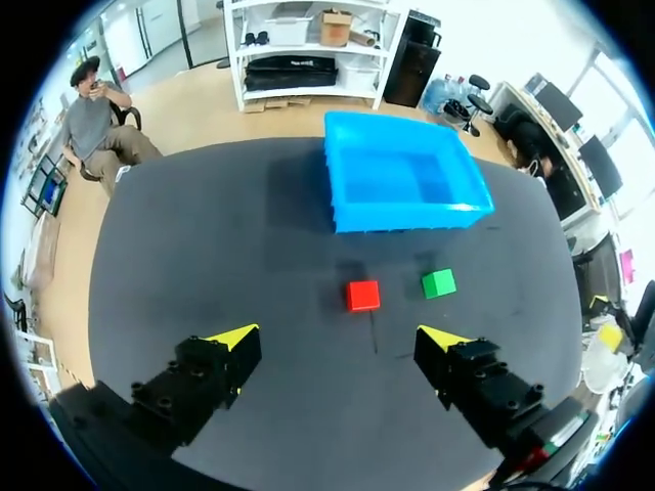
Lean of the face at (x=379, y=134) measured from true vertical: 5 degrees
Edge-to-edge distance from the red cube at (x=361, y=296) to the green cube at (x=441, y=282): 7.0 centimetres
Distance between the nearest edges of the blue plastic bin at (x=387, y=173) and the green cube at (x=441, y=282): 6.0 centimetres
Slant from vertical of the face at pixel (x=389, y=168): 88 degrees
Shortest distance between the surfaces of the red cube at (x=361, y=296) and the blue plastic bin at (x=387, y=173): 6.3 centimetres
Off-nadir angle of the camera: 22 degrees
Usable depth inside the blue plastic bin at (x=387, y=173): 6.7 centimetres
